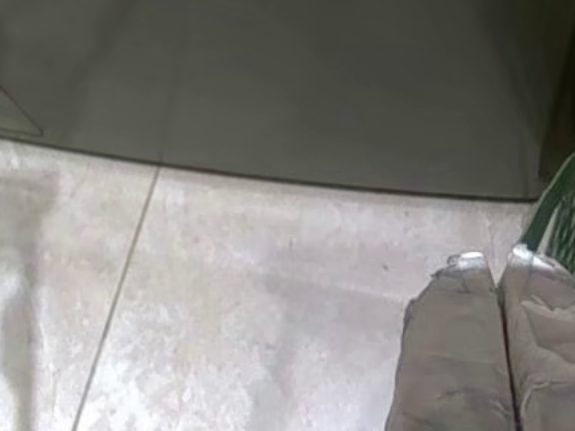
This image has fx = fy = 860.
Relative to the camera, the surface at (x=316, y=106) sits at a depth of 25.6 inches.
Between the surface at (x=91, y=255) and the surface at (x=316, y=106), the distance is 10.8 inches.
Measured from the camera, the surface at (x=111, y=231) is 32.0 inches away.
